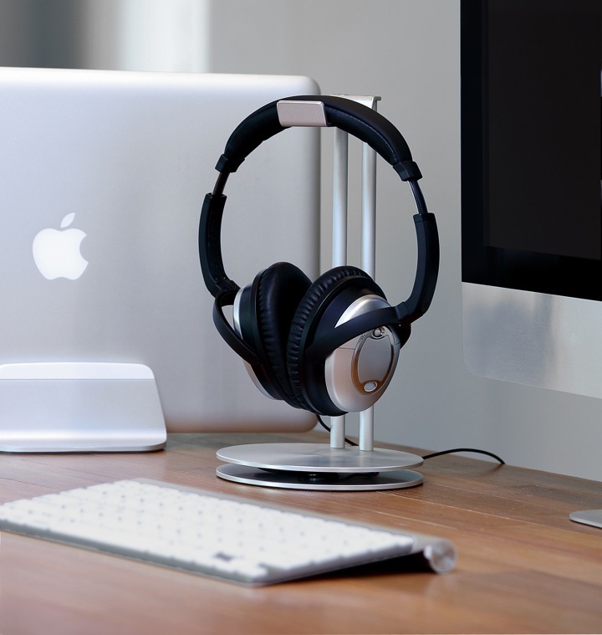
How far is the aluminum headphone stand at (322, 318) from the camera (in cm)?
170.8
